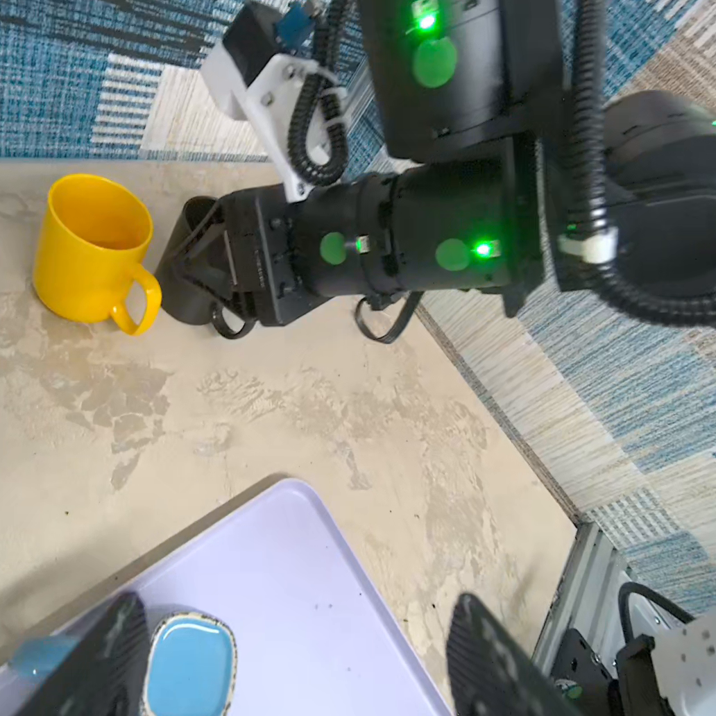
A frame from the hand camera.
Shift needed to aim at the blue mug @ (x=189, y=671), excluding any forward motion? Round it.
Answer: 0.06 m to the left and 0.15 m down, then it's aligned.
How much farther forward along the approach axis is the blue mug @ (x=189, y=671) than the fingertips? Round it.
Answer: 0.08 m along the approach axis.
